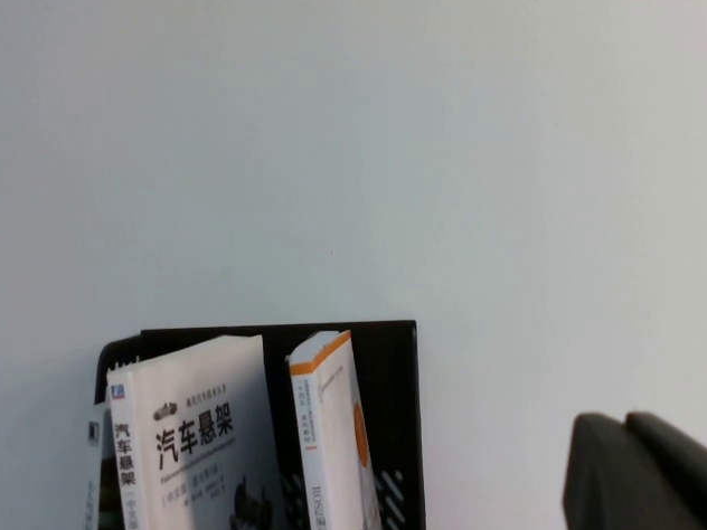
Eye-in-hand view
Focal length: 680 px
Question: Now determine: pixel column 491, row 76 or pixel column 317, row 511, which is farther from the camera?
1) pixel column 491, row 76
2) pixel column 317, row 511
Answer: 1

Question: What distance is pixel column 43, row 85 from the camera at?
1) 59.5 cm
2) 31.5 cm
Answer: 1

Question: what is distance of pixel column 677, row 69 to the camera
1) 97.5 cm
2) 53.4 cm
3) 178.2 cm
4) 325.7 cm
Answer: 2

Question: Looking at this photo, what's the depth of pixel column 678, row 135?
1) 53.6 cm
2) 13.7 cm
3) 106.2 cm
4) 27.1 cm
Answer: 1

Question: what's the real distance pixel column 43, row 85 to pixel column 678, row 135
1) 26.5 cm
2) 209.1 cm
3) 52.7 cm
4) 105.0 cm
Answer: 3

